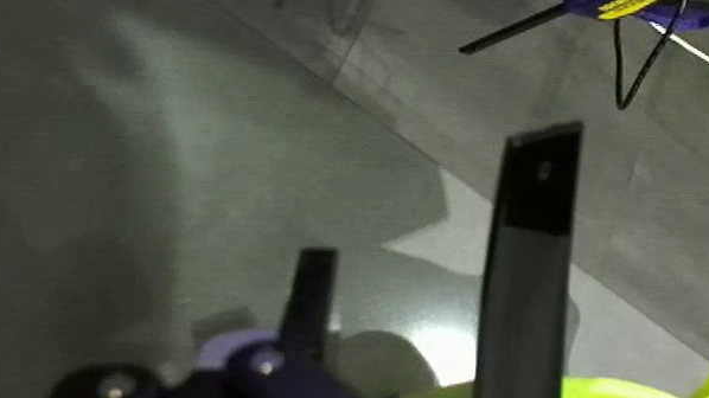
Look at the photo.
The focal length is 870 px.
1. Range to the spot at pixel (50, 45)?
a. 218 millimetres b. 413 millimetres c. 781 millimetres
a.
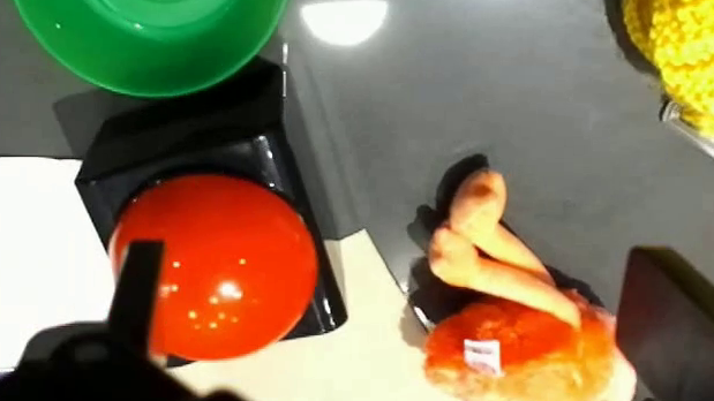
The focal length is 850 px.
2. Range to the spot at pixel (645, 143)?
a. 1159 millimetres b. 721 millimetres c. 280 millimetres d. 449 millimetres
d.
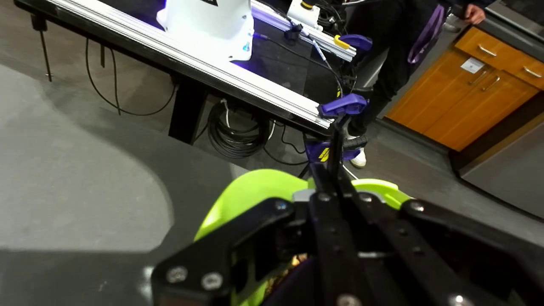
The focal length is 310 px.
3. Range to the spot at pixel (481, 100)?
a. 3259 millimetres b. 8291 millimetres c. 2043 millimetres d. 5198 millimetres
c.
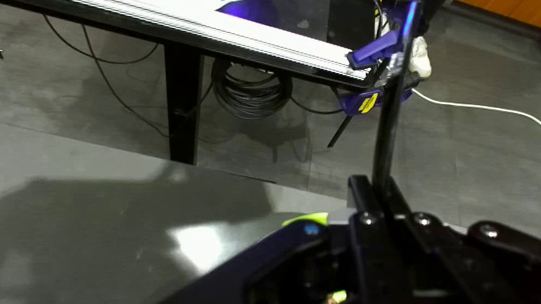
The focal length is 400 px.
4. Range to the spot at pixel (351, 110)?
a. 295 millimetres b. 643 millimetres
b.
